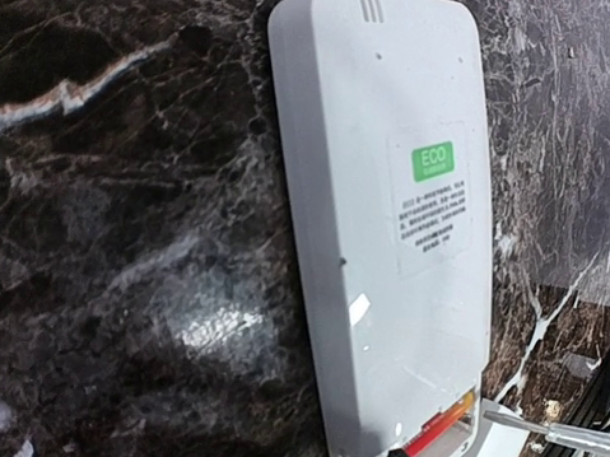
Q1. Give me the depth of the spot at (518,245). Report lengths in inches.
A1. 6.2in

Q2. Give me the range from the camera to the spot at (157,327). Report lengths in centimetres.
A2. 7.5cm

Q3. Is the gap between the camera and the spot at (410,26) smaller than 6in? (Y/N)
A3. Y

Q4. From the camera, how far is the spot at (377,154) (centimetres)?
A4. 7.9cm

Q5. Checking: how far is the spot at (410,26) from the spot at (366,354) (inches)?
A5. 2.6in

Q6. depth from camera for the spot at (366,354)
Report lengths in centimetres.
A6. 8.3cm

